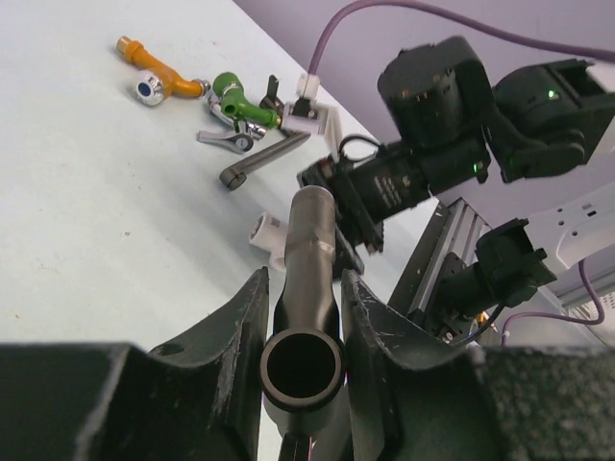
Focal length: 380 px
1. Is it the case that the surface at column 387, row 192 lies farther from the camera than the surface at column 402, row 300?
no
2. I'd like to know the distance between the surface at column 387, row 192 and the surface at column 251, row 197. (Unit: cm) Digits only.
18.6
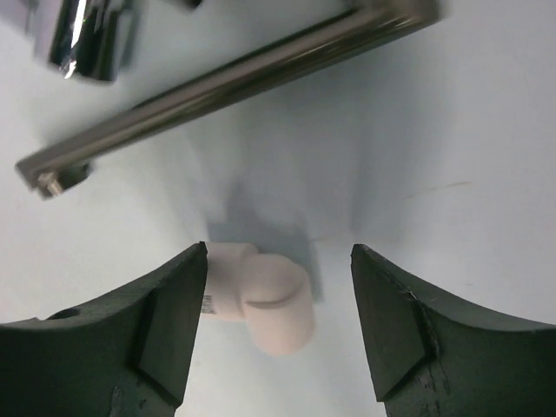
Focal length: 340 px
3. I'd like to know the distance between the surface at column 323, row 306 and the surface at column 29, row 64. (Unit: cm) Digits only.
19.0
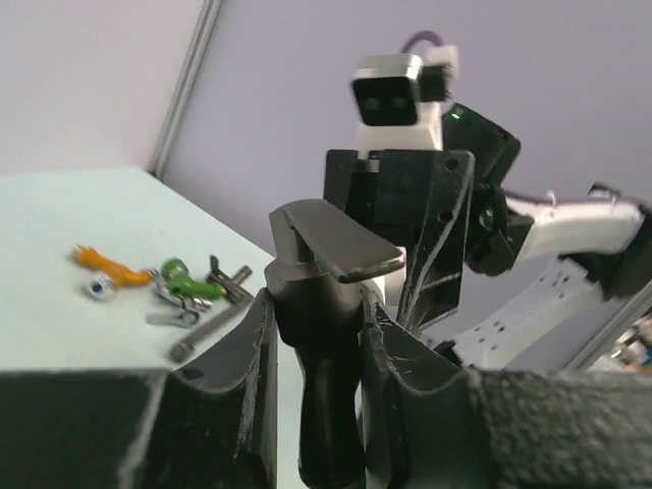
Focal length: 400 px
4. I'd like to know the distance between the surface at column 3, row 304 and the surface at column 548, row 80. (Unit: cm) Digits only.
86.9
